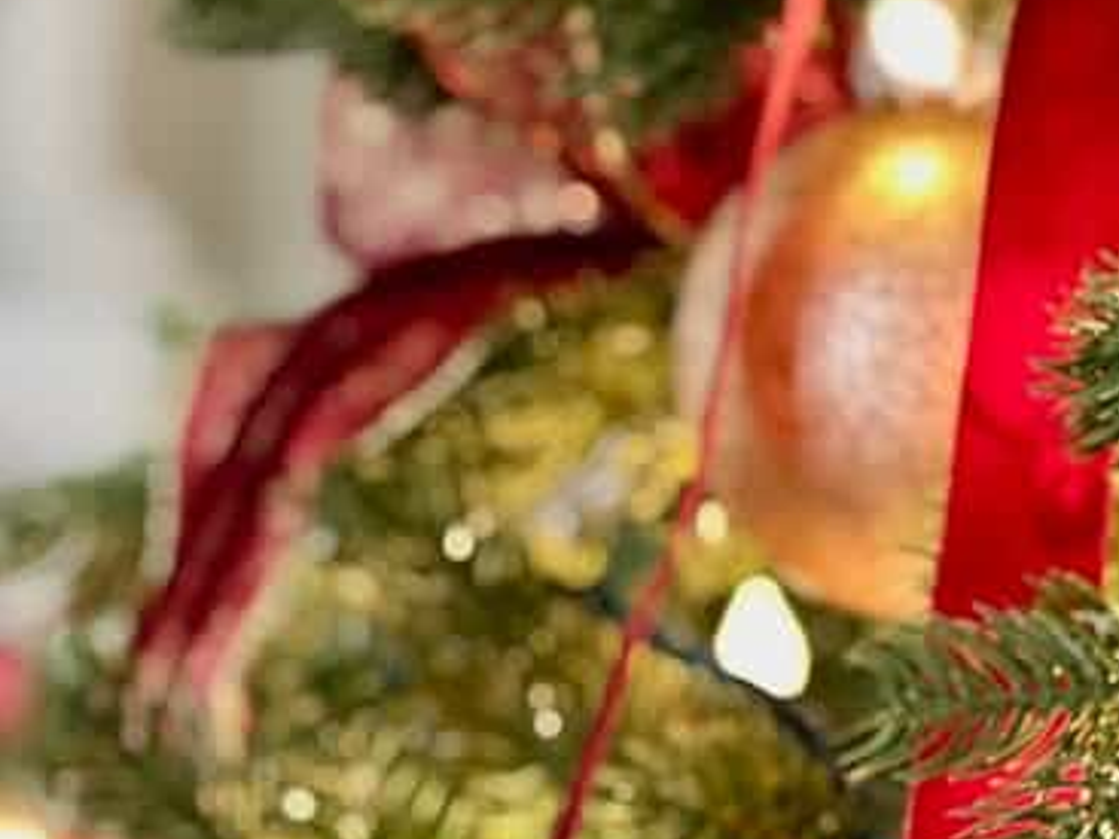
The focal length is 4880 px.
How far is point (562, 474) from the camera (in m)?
0.835
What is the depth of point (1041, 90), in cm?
64.2
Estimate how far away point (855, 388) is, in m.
0.694
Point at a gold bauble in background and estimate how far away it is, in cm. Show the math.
Position in the image: (846, 352)
Opposite edges: (815, 596), (882, 108)
Apparent size = √((882 - 815)² + (596 - 108)²) = 493 px
Actual size ≈ 7.1 cm
Distance from the camera = focal length · actual size / apparent size = 4880 · 7.1 / 493 = 70.3 cm
